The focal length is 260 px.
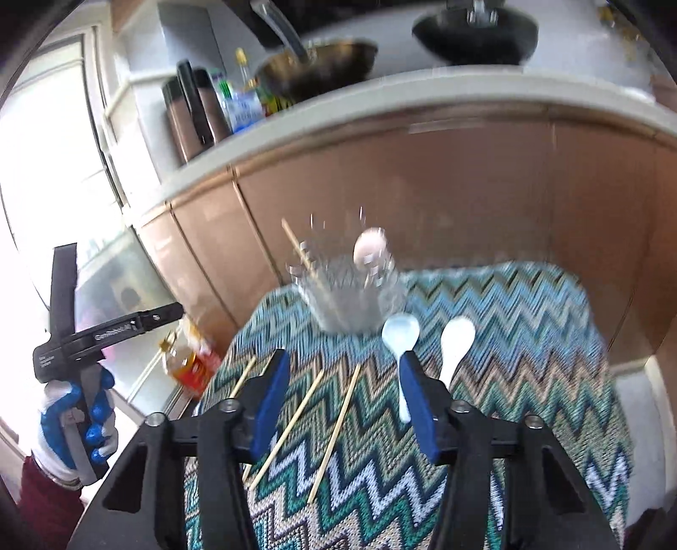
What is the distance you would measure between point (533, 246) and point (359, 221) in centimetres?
32.3

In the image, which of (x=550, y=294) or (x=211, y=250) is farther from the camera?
(x=211, y=250)

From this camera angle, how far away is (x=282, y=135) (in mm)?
371

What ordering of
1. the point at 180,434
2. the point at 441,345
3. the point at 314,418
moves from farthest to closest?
1. the point at 441,345
2. the point at 314,418
3. the point at 180,434

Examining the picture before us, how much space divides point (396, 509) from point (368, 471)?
55 millimetres

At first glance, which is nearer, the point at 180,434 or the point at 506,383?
the point at 180,434

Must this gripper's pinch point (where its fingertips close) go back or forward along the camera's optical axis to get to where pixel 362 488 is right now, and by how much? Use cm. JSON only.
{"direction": "forward", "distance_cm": 8.1}

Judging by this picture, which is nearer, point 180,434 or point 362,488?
point 180,434

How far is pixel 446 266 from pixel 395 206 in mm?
146

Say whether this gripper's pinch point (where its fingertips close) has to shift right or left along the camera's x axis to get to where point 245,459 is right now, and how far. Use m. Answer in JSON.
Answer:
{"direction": "left", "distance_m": 0.029}

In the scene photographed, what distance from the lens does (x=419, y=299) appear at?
1.367ft

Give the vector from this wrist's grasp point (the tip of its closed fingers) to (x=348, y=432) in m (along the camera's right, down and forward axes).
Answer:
(0.004, 0.131, 0.143)

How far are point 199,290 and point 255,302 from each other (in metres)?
0.230

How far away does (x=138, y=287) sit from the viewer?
2.904ft

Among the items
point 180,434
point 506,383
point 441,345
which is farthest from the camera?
point 441,345

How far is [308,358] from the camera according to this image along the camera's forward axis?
38.8 cm

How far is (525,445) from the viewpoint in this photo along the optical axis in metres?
0.054

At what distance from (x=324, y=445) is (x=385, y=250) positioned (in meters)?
0.248

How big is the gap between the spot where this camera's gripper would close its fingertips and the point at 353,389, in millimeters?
213

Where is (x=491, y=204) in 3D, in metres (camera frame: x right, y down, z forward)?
(0.236, -0.135, 0.357)

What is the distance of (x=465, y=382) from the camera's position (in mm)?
275

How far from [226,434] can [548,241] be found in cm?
50.8

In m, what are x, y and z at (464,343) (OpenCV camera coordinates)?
(0.156, 0.072, 0.309)

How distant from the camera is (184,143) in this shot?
1.555 ft

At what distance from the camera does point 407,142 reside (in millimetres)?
337

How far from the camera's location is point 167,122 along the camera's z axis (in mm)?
472

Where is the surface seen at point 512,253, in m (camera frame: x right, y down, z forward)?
(0.299, -0.063, 0.394)
